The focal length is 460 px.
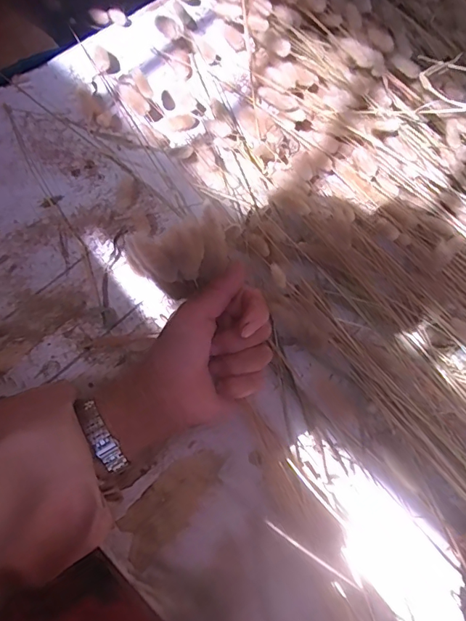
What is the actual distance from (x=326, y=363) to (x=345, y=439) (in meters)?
0.064

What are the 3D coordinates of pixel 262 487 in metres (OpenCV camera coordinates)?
(0.022, 0.132, 0.342)

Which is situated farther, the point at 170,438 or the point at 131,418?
the point at 170,438

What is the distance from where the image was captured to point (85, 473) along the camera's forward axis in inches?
11.08

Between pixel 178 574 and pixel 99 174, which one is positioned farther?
pixel 99 174

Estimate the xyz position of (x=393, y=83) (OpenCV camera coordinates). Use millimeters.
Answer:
(161, -228, 459)

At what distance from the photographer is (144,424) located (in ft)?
1.026

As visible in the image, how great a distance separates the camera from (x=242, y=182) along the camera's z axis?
0.476 m

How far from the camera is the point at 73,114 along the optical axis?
510mm

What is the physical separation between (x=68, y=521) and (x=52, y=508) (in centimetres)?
1.3

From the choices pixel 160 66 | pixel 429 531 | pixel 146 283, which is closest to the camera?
pixel 429 531

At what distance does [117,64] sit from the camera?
1.757 feet

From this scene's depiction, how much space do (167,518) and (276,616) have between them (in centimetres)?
9.7

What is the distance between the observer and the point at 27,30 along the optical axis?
2.047ft

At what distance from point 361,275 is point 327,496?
192 millimetres

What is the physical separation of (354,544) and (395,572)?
3.3 centimetres

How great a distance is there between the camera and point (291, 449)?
0.352 metres

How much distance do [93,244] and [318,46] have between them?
13.50 inches

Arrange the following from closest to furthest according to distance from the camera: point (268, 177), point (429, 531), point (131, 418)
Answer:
point (131, 418)
point (429, 531)
point (268, 177)

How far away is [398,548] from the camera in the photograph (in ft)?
1.090

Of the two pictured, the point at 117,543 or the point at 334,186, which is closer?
the point at 117,543

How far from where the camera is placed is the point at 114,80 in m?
0.525

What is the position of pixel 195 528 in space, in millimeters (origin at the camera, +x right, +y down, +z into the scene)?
(-27, 158, 330)
